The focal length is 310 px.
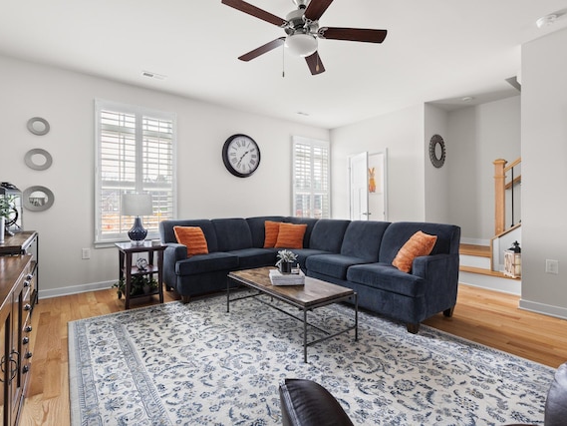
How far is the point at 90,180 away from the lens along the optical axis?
3833 mm

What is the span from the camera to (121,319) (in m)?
2.93

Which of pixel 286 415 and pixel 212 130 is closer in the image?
pixel 286 415

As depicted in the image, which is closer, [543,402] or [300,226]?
[543,402]

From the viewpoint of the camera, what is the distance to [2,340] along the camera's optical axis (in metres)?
1.10

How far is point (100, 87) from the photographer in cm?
389

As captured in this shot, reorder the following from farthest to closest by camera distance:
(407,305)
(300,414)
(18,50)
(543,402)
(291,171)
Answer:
1. (291,171)
2. (18,50)
3. (407,305)
4. (543,402)
5. (300,414)

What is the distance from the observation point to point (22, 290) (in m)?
1.50

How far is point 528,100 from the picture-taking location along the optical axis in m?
3.30

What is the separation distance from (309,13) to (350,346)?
2.47 m

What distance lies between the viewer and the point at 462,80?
4.24 metres

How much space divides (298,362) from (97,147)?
356 centimetres

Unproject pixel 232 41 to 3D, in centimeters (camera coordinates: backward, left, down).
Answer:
(-306, 51, -172)

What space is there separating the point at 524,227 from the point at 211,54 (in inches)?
151

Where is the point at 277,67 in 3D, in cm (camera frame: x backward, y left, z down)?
(-368, 8, -175)

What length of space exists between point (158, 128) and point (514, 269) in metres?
5.08

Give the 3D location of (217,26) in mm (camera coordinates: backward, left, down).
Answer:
(-2798, 607, -1712)

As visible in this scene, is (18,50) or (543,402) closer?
(543,402)

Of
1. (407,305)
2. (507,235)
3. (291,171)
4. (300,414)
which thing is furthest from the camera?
(291,171)

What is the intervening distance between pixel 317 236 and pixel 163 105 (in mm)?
2941

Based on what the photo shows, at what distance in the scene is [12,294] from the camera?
1.22 metres

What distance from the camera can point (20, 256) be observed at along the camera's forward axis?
1.82 m

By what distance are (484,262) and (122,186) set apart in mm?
5142
